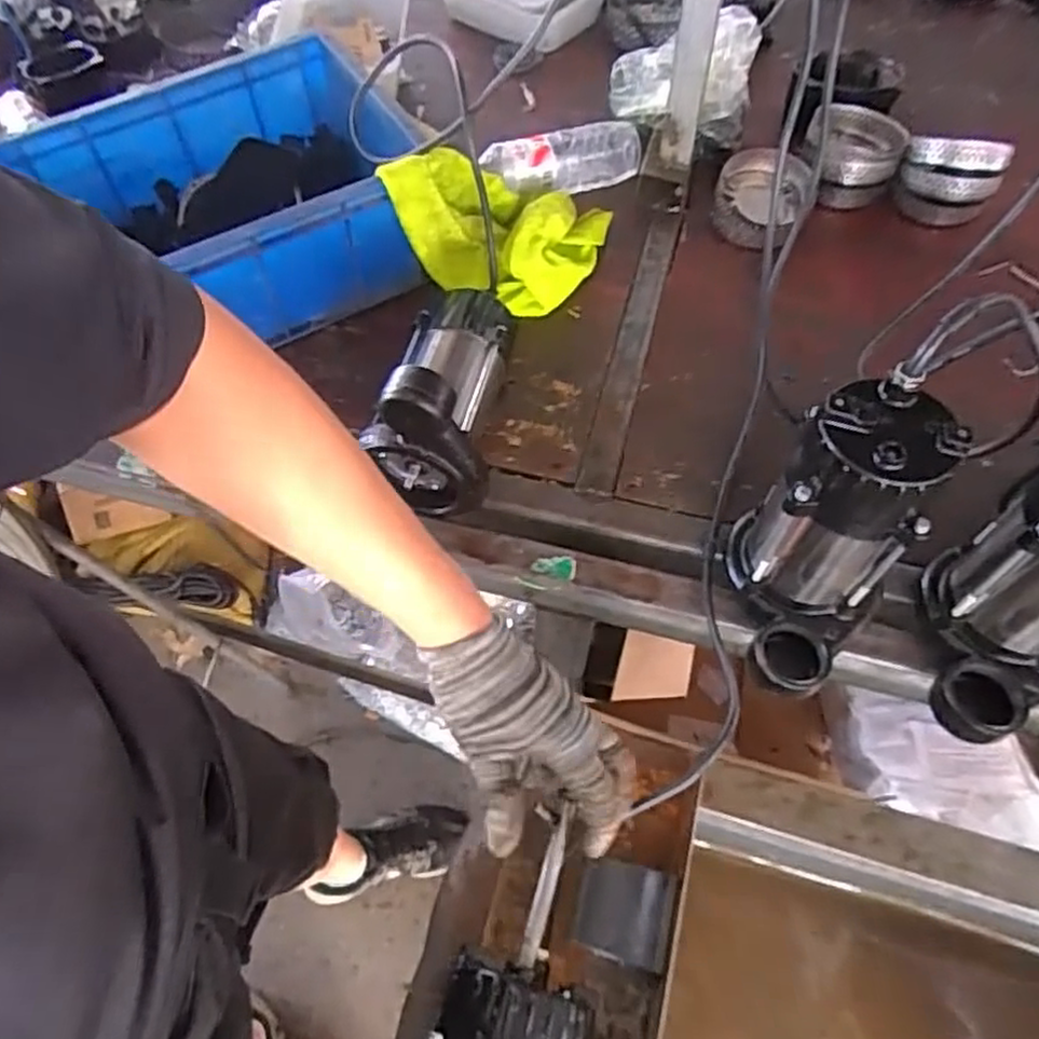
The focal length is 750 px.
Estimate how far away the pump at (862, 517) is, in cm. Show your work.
Edges: (938, 399), (753, 668)
Physical span ≈ 22.9 cm
Apparent span = √((938 - 753)² + (668 - 399)²) = 326 px
Depth = focal length · physical span / apparent span = 750 · 22.9 / 326 = 52.7 cm
